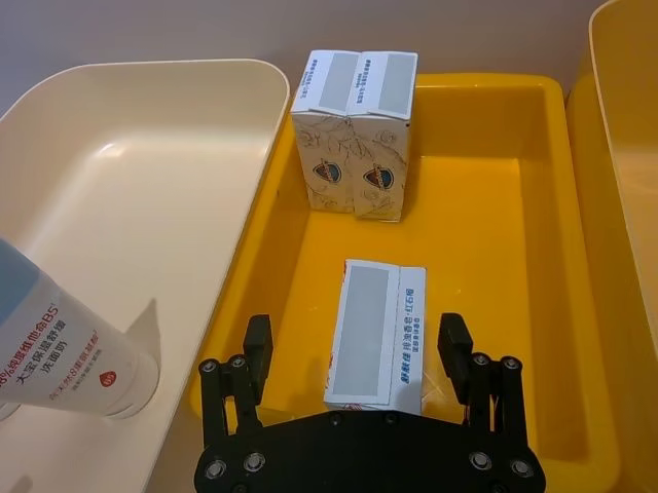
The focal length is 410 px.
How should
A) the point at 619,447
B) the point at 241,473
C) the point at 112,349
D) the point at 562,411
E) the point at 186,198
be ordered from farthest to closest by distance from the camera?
the point at 186,198, the point at 112,349, the point at 562,411, the point at 619,447, the point at 241,473

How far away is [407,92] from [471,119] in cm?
8.8

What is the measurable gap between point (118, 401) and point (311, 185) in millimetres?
185

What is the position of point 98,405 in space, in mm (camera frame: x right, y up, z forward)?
(-134, -91, 230)

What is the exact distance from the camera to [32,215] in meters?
0.355

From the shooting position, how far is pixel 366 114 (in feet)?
0.728

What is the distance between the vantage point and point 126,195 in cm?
37.0

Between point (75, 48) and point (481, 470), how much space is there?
42.0 centimetres

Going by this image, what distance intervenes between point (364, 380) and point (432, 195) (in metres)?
0.198

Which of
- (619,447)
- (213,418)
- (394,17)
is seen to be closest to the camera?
(213,418)

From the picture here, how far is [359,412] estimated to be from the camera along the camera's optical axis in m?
0.122

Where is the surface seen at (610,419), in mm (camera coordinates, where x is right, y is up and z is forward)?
(110, -68, 158)

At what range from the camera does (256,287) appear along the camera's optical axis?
0.229m

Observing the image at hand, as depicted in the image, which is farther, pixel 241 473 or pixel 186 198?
pixel 186 198

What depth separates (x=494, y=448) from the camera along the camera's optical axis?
107 millimetres

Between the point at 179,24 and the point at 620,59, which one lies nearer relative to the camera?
the point at 620,59

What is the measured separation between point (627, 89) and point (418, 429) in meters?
0.272

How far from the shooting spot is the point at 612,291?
0.162 m

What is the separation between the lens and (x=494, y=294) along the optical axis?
26.4 centimetres

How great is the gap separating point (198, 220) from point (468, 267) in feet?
0.717

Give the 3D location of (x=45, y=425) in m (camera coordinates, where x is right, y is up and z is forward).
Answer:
(-0.189, -0.119, 0.266)

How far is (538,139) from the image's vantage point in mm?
266

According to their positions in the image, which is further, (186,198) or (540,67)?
(186,198)
